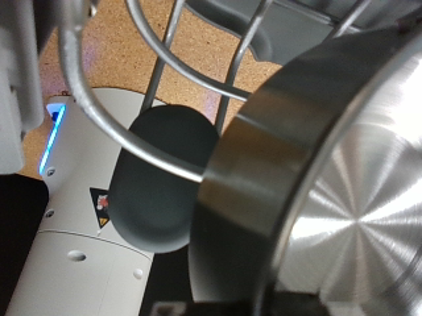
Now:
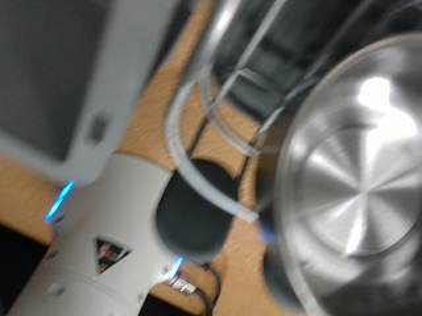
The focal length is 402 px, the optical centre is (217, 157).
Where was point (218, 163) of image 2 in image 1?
[190, 106]
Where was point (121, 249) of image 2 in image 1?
hidden
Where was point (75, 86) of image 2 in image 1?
out of view
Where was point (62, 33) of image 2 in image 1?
out of view
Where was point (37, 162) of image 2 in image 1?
out of view
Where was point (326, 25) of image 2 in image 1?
out of view
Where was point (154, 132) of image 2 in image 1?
[133, 56]
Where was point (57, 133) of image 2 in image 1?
out of view
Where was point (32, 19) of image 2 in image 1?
out of view
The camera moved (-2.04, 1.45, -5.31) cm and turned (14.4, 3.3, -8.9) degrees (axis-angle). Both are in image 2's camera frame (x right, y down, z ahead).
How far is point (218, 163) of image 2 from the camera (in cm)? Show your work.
Same point in image 1: (190, 106)
Lens distortion: small
With the camera's turn undone = (190, 106) rotated by (-14.4, -3.3, 8.9) degrees = (167, 202)
Disparity in x = 167 - 218 = -51 px
Pixels from centre = 167 - 217 = -50 px
Depth = (focal length * move right - pixels from centre * move ahead) / disparity = (402 * (-2.04) - (-50) * (-5.31)) / (-51) = (-820.08 - 265.5) / (-51) = -1085.58 / (-51) = 21.3 cm
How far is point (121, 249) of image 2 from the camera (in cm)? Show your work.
Same point in image 1: hidden, so can't triangulate
Depth by eye: about 38.3 cm
